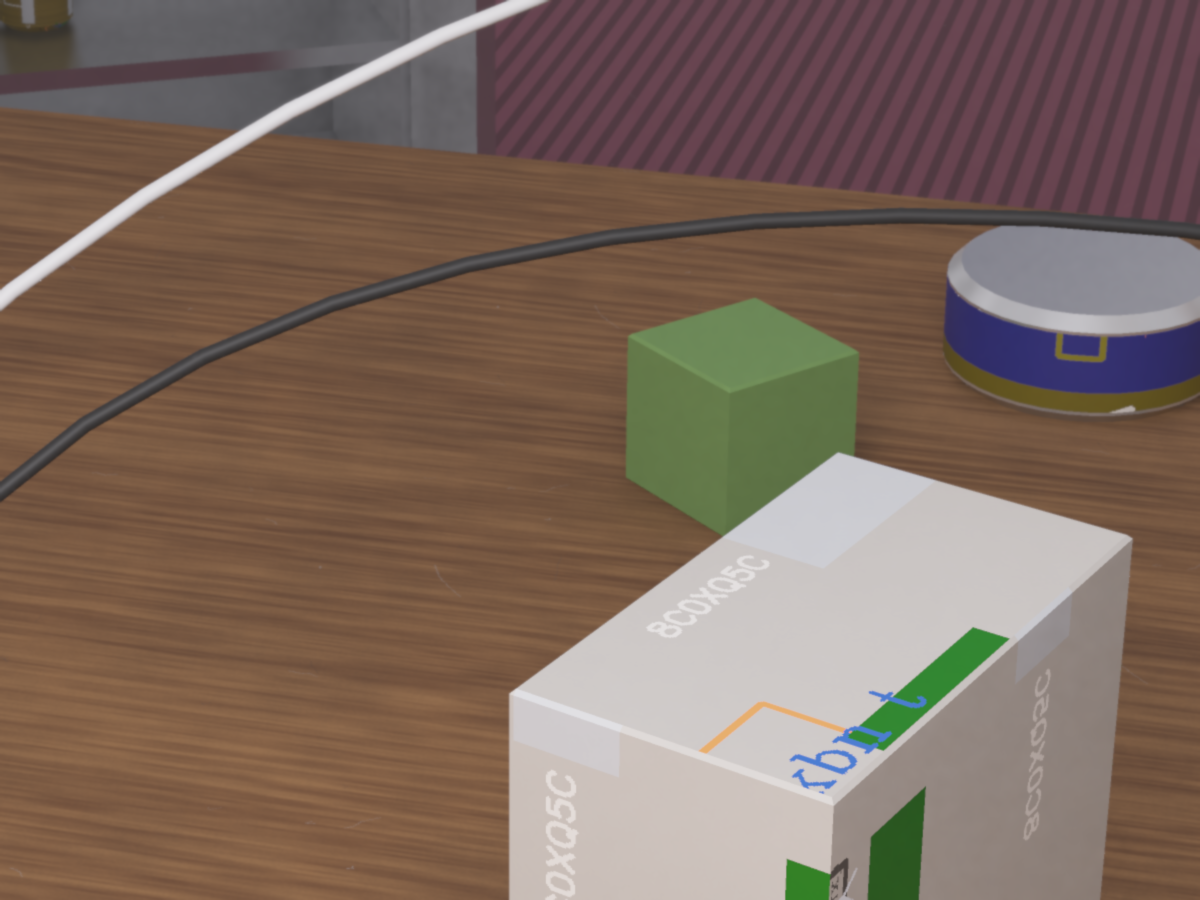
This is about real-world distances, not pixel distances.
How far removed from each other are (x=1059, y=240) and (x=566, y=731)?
557 millimetres

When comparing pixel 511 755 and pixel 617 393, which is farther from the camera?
pixel 617 393

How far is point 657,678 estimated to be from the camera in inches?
20.65

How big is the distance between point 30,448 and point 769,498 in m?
0.220

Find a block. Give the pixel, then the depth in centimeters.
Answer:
[735,409], 91.8 centimeters

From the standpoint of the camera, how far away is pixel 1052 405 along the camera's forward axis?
1.002 metres

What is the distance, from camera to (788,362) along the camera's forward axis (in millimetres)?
931

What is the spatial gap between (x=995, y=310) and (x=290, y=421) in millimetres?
214

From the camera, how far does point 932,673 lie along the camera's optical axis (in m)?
0.527

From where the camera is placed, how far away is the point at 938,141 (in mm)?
3110

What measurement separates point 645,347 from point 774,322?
4.0 centimetres

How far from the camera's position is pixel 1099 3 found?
3478 millimetres

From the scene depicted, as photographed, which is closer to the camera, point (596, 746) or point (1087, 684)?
point (596, 746)

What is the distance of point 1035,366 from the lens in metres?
0.999

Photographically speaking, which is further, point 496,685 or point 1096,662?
point 496,685

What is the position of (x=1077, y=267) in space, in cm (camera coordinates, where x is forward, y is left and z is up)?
(102.3, -14.6, 5.6)

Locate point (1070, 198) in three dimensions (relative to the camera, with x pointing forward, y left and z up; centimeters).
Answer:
(298.5, -42.0, 22.4)

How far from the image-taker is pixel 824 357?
0.934m
